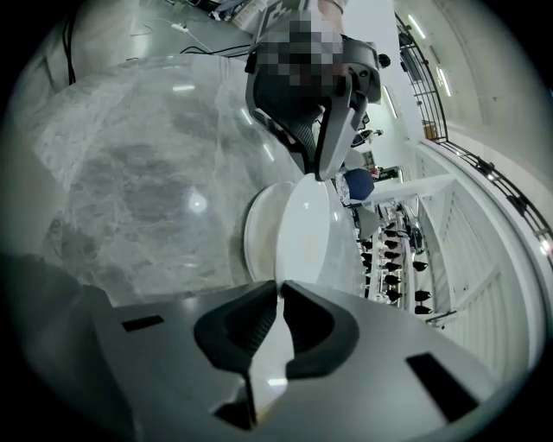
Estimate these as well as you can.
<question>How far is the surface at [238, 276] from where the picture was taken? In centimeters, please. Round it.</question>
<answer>13</answer>
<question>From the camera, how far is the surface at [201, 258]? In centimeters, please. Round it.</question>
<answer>10</answer>
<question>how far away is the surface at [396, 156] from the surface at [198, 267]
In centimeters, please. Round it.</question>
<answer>612</answer>
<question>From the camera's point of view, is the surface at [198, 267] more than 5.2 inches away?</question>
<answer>no</answer>
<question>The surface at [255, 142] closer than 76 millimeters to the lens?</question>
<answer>no</answer>
